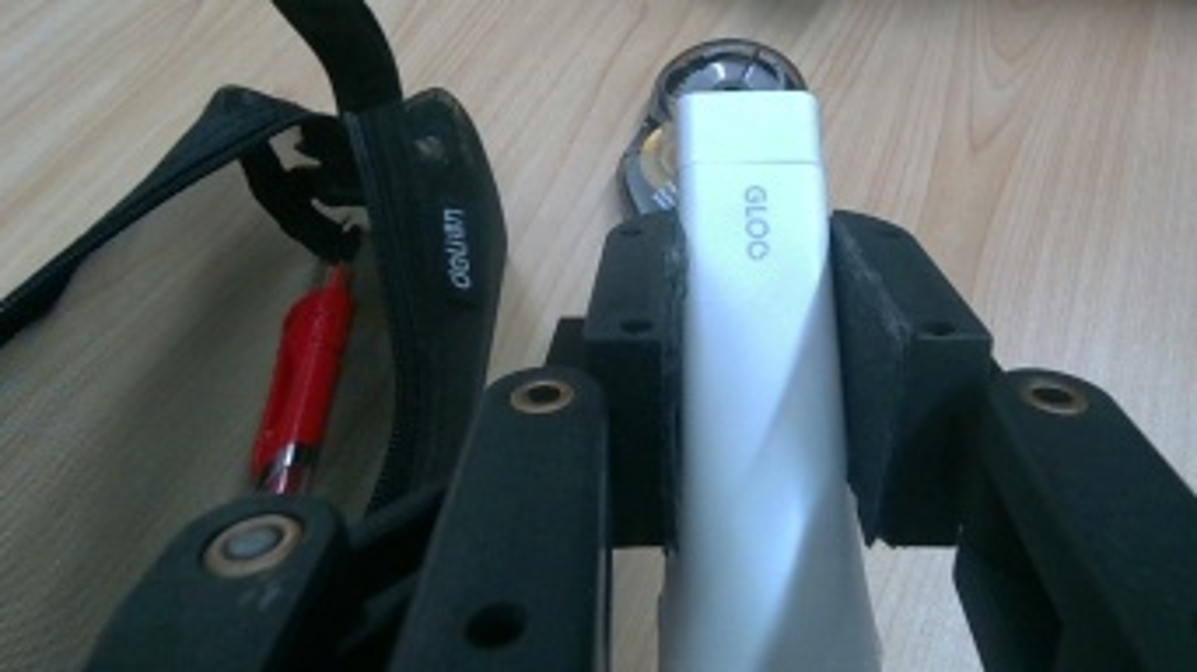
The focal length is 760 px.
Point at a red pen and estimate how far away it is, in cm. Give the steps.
Pixel: (313, 330)
Edge pixels: (276, 372), (333, 386)
Span in the image = sqrt((333 - 276)**2 + (386 - 372)**2) = 59 px
Actual span ~ 1.5 cm
Depth = focal length * actual span / span in the image = 760 * 1.5 / 59 = 19.3 cm
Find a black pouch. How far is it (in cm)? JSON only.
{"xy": [106, 372], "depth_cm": 20.6}
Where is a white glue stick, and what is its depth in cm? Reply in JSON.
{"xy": [768, 610], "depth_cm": 8.4}
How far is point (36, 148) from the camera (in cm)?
24.8
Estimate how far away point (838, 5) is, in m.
0.285
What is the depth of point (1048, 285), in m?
0.221
